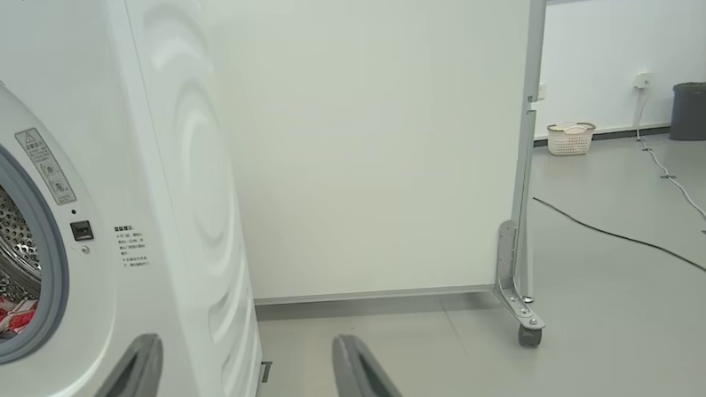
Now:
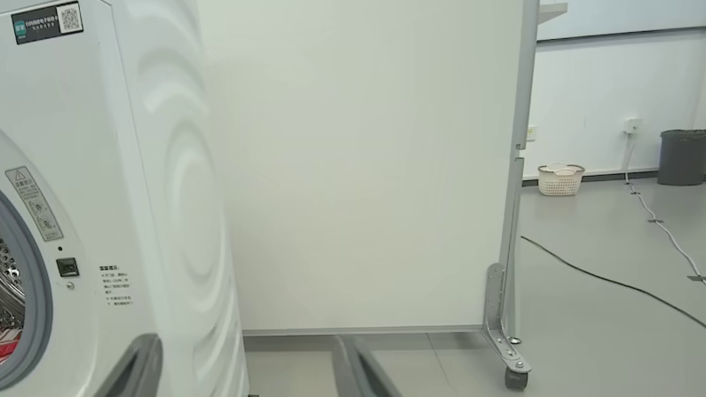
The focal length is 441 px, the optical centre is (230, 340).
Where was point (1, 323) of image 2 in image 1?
[14, 298]
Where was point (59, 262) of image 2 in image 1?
[74, 226]
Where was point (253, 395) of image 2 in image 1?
[266, 362]
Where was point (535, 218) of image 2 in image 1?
[545, 179]
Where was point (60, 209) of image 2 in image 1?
[72, 171]
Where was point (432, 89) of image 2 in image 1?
[440, 41]
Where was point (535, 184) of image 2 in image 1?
[545, 144]
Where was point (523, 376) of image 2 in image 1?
[537, 332]
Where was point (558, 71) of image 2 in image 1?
[568, 25]
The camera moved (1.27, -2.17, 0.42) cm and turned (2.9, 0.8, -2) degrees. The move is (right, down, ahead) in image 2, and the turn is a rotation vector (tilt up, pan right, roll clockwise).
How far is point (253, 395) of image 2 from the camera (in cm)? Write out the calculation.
Same point in image 1: (266, 362)
Lens distortion: small
Corrected for the turn = (266, 362) rotated by (-2.9, -0.8, 2) degrees = (259, 386)
Shift in y = 386 − 395 = -9 px, too small to triangulate
Estimated depth ≈ 110.2 cm
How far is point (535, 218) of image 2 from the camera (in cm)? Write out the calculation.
Same point in image 1: (545, 179)
Lens distortion: small
Corrected for the turn = (545, 179) rotated by (-2.9, -0.8, 2) degrees = (536, 216)
Shift in y = 216 − 218 = -2 px, too small to triangulate
Estimated depth ≈ 226.8 cm
